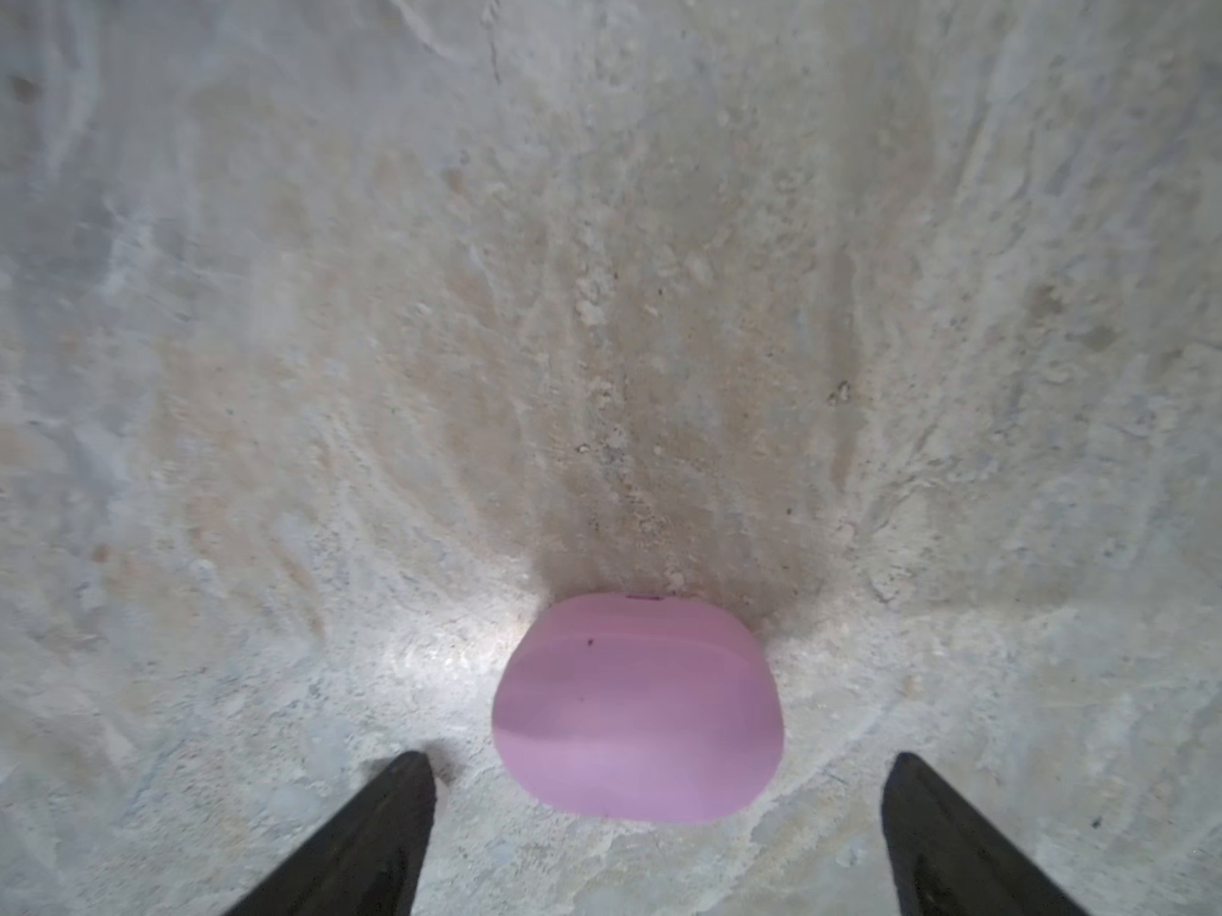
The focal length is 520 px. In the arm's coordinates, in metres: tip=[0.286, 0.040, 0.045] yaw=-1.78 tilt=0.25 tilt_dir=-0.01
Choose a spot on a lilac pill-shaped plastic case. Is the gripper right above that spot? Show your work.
Lilac pill-shaped plastic case: at (637, 711)
Going straight down, the gripper lands at: (656, 741)
Gap right in the picture ≈ -0.004 m
Gap up in the picture ≈ 0.006 m
Picture right, in the arm's axes = (cos(yaw), sin(yaw)) = (cos(-1.78), sin(-1.78)) = (-0.208, -0.978)
Picture up, in the arm's axes = (-sin(yaw), cos(yaw)) = (0.978, -0.208)
Move = gap right × picture right + gap up × picture up = -0.004 × (-0.208, -0.978) + 0.006 × (0.978, -0.208) = (0.007, 0.003) m
Target = tip + move = (0.286, 0.040) + (0.007, 0.003) = (0.293, 0.043) m
Length of the move = √(0.007² + 0.003²) = 0.008 m
Lined up (within 0.02 m)? 0.008 < 0.02, so yes
